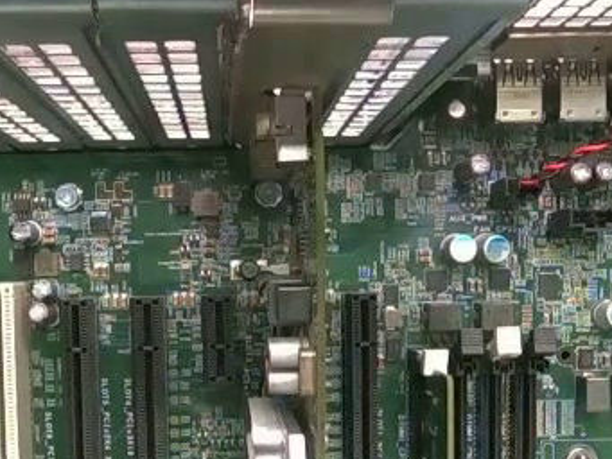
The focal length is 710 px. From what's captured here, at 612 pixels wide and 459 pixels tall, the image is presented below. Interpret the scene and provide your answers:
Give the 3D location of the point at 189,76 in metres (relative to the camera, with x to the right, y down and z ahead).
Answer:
(-0.022, -0.029, 0.135)

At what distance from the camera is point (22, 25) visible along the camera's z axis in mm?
105

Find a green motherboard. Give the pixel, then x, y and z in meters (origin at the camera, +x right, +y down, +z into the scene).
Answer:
(155,235), at (-0.044, 0.002, 0.205)

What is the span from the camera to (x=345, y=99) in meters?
0.160

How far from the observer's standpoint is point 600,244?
219mm

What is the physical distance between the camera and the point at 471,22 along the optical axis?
0.114 meters

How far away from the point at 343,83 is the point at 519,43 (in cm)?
6.8

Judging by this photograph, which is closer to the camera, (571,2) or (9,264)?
(571,2)

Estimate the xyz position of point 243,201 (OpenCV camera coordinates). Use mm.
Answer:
(-19, -8, 209)

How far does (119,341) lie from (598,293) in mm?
143

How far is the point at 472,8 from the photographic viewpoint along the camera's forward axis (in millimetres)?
108

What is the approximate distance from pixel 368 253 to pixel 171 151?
0.065m

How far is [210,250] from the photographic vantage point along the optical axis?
206 millimetres

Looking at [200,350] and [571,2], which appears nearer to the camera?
[571,2]

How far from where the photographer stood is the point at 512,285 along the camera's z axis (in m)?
0.215

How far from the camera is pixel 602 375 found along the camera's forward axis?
0.706ft

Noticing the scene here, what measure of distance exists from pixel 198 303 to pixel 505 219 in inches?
3.70
